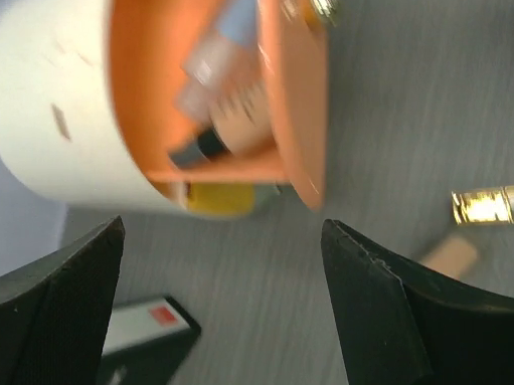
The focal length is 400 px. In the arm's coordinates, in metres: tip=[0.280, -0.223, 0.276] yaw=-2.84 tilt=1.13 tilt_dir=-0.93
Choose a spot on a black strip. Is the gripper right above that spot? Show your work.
Black strip: pixel (208, 143)
Where the gripper would land: (393, 228)
Error right in the image ~ -0.060 m
Error up in the image ~ 0.051 m
Image right, in the arm's axes = (cos(yaw), sin(yaw)) = (cos(-2.84), sin(-2.84)) = (-0.955, -0.297)
Image up, in the arm's axes = (-sin(yaw), cos(yaw)) = (0.297, -0.955)
Move = error right * image right + error up * image up = -0.060 * (-0.955, -0.297) + 0.051 * (0.297, -0.955) = (0.072, -0.031) m
Target = tip + move = (0.280, -0.223) + (0.072, -0.031) = (0.352, -0.254) m
Distance to move = sqrt(0.072**2 + (-0.031)**2) = 0.078 m
Lined up (within 0.02 m)? 0.078 >= 0.02, so no
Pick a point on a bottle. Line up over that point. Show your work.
Bottle: pixel (224, 53)
Where the gripper would land: (393, 228)
Error right in the image ~ -0.047 m
Error up in the image ~ 0.106 m
Image right, in the arm's axes = (cos(yaw), sin(yaw)) = (cos(-2.84), sin(-2.84)) = (-0.955, -0.297)
Image up, in the arm's axes = (-sin(yaw), cos(yaw)) = (0.297, -0.955)
Move = error right * image right + error up * image up = -0.047 * (-0.955, -0.297) + 0.106 * (0.297, -0.955) = (0.076, -0.087) m
Target = tip + move = (0.280, -0.223) + (0.076, -0.087) = (0.356, -0.310) m
Distance to move = sqrt(0.076**2 + (-0.087)**2) = 0.116 m
Lined up before moving (within 0.02 m)? 0.116 >= 0.02, so no
